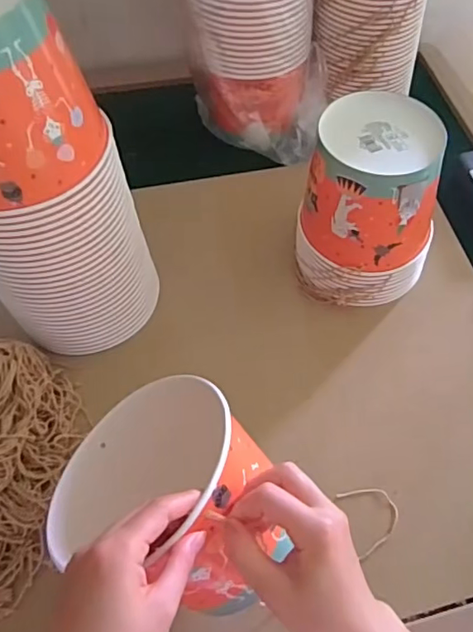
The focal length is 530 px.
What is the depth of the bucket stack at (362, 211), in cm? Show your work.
Endpoints: (383, 91), (351, 306)
Physical size ≈ 24.9 cm
Size in the image = √((383 - 351)² + (306 - 91)²) = 217 px
Depth = focal length · physical size / size in the image = 530 · 24.9 / 217 = 60.8 cm
